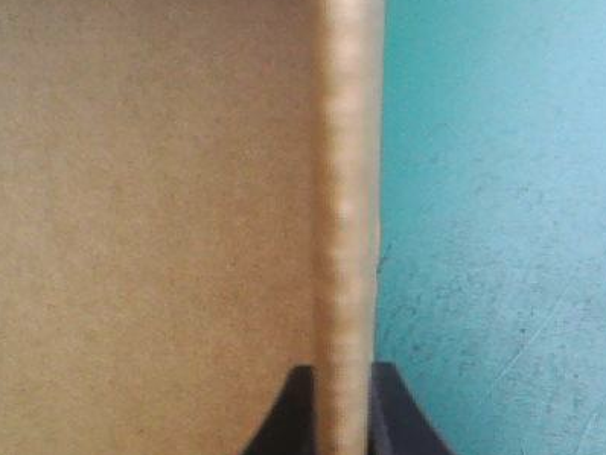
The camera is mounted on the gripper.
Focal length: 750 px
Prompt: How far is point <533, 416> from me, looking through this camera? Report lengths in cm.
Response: 34.7 cm.

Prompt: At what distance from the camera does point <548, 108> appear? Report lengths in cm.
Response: 40.0 cm.

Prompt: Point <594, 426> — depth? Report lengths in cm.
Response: 33.8 cm.

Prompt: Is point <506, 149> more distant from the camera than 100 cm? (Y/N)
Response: N.

